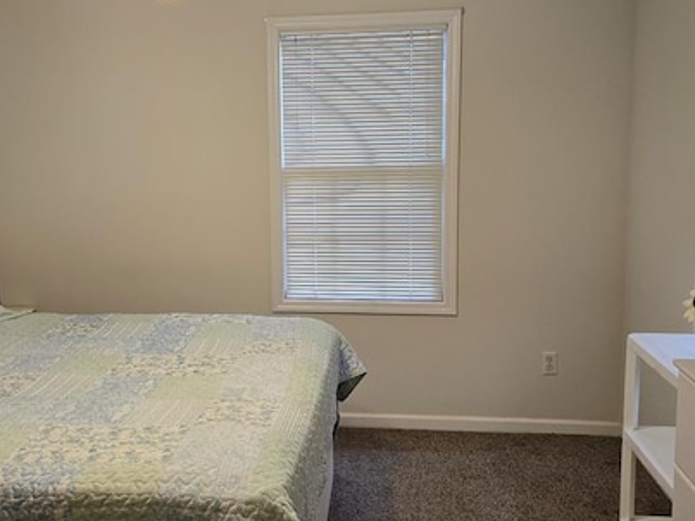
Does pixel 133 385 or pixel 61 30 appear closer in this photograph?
pixel 133 385

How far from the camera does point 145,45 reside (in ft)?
11.2

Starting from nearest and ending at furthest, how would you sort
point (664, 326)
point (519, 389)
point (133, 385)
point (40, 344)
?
point (133, 385) → point (40, 344) → point (664, 326) → point (519, 389)

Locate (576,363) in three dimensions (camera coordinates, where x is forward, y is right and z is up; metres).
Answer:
(3.64, 1.15, -0.52)

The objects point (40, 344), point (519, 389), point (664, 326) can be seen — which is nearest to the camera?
point (40, 344)

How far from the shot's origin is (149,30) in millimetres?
3390

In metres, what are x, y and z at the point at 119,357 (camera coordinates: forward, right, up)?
(2.42, -0.82, -0.35)

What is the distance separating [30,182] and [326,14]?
1.79 meters

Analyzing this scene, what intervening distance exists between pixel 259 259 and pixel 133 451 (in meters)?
1.97

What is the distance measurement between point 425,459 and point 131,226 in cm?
189

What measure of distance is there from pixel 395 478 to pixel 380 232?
3.97ft

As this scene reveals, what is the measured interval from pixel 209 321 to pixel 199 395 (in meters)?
0.83

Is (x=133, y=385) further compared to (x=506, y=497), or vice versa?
(x=506, y=497)

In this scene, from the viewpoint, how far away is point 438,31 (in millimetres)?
3408

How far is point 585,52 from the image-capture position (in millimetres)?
3391

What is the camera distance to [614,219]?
3516 millimetres

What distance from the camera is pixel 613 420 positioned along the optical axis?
3664 mm

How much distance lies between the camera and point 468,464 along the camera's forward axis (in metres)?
3.29

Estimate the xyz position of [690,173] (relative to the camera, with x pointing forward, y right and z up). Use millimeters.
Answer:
(2873, 1347, 348)

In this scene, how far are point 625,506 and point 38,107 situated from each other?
3.24m

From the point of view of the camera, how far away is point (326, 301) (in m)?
3.65

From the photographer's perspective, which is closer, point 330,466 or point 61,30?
point 330,466

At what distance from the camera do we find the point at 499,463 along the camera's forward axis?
10.9ft
